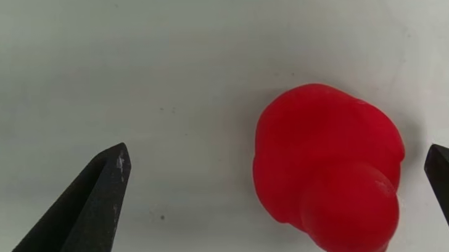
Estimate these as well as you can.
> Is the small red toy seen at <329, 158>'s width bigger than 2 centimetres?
yes
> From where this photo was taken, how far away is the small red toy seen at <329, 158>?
Around 11 centimetres.
